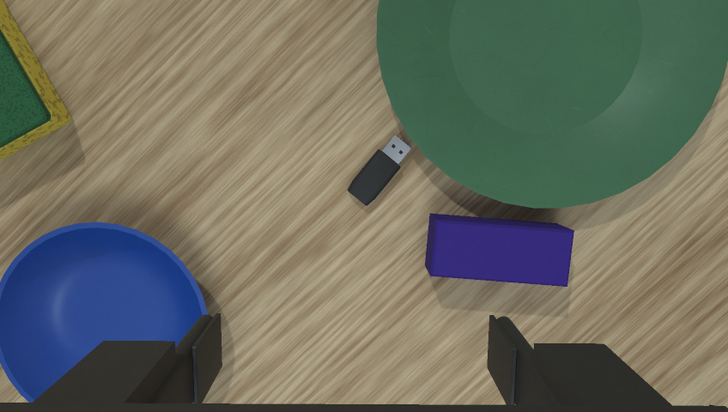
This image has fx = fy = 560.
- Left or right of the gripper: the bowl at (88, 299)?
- left
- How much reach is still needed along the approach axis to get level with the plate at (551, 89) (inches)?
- ~6.9 in
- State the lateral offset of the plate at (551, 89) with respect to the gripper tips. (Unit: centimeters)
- 10.8 cm right
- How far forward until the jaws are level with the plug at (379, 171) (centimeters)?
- ~17.0 cm
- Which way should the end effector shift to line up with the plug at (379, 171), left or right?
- right
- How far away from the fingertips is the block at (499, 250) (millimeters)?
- ~166 mm
